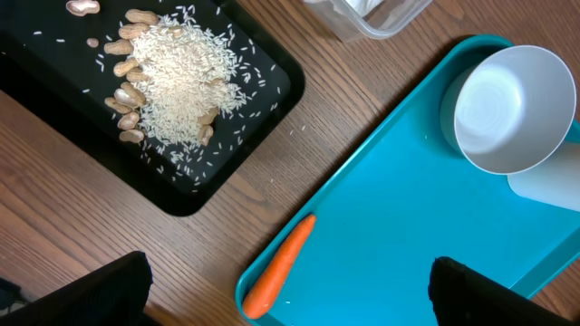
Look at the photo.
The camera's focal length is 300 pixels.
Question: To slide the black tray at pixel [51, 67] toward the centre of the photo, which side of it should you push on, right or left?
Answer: Left

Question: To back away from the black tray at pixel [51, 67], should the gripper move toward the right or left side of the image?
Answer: Right

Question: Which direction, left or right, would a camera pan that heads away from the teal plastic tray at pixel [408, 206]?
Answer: Left

